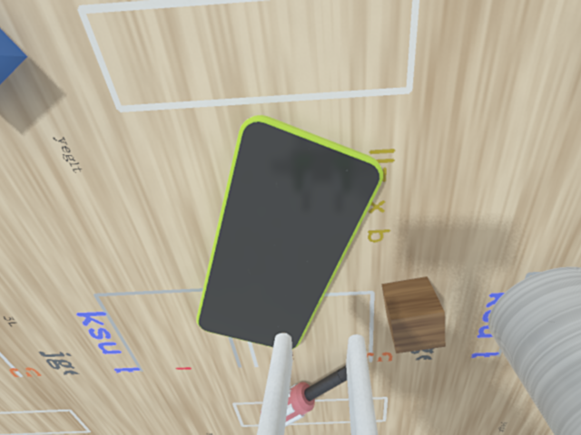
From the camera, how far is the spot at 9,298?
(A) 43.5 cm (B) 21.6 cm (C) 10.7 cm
B
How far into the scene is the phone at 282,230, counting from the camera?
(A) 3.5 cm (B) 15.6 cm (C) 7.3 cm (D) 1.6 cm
B
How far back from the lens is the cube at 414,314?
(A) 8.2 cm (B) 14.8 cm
B
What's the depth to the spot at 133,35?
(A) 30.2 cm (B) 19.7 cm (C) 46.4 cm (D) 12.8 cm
D
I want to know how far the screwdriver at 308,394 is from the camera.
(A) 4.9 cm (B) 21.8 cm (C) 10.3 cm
B
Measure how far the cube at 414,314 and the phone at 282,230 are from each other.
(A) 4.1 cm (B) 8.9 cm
B
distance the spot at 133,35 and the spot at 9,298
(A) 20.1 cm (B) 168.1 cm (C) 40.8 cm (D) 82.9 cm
A
